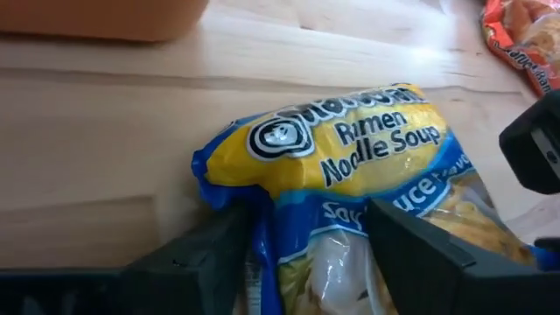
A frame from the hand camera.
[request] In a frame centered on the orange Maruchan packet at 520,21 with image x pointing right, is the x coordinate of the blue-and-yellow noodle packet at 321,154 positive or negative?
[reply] negative
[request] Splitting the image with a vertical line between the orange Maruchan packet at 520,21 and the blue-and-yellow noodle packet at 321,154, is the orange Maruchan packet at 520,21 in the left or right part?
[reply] right
